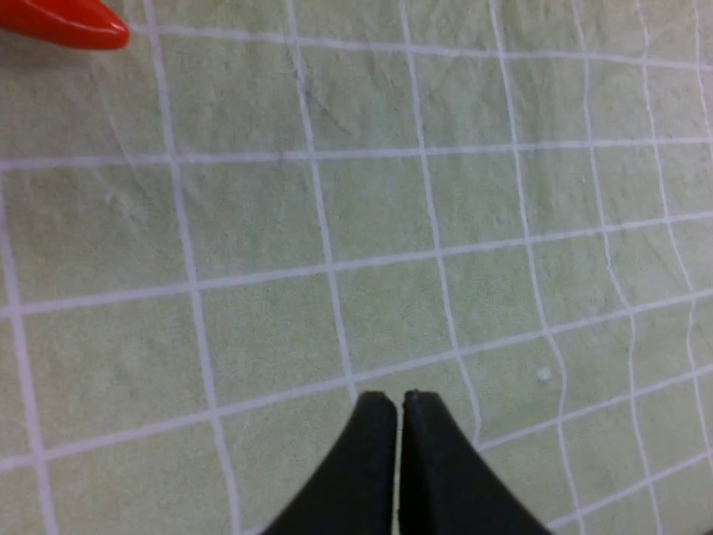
> Compute the depth of pixel (521,467) in camera coordinates.
A: 15.7 centimeters
B: 26.8 centimeters
B
> Is the gap between the camera and pixel (116,422) smaller than 25 centimeters?
A: Yes
B: No
A
> Depth estimate for pixel (5,202), please.
A: 18.7 centimeters
B: 34.5 centimeters
A
> Estimate the distance from the camera to pixel (179,451).
A: 11.1 centimeters
B: 6.1 centimeters
C: 20.3 centimeters
C
> checking depth order, pixel (268,83) or pixel (521,96) nearer the camera?
A: pixel (268,83)
B: pixel (521,96)
A
> Depth of pixel (616,470) from the viewer?
A: 58.9 centimeters
B: 29.6 centimeters
B
